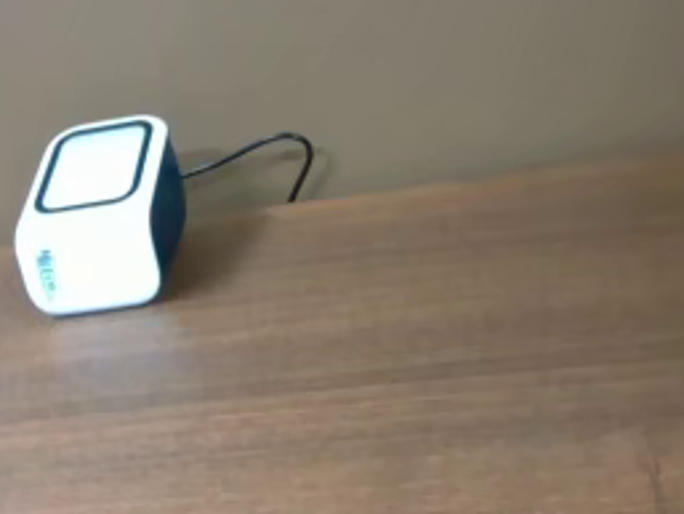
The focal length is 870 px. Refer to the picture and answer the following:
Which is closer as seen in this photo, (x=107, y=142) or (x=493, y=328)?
(x=493, y=328)

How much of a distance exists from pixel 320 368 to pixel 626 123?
0.304 metres

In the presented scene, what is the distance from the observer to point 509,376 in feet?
1.362

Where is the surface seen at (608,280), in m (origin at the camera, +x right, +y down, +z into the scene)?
(0.147, 0.013, 0.469)

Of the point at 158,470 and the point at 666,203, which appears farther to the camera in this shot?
the point at 666,203

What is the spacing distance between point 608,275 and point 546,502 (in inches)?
6.68

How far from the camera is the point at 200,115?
0.639 metres

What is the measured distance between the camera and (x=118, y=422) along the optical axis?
45.0 cm

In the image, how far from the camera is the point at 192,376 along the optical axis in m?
0.473

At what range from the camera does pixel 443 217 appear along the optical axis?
57.5 centimetres

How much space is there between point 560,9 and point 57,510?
42.9cm

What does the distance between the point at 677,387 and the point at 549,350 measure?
65 mm

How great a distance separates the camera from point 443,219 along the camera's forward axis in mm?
571

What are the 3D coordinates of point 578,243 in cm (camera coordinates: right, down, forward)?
(14.2, -0.8, 51.0)

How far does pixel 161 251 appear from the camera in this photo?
0.556m

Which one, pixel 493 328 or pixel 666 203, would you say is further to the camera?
pixel 666 203

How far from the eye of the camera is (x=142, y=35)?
0.614 metres

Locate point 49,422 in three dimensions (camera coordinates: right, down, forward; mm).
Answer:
(-152, 86, 464)

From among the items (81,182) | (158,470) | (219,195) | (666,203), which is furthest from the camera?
(219,195)

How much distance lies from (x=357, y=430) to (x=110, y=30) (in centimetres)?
36.4

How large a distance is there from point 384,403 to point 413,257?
5.50 inches

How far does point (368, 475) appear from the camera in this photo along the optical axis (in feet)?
1.237

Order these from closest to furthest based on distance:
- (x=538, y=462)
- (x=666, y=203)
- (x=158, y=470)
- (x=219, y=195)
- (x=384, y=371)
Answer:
1. (x=538, y=462)
2. (x=158, y=470)
3. (x=384, y=371)
4. (x=666, y=203)
5. (x=219, y=195)
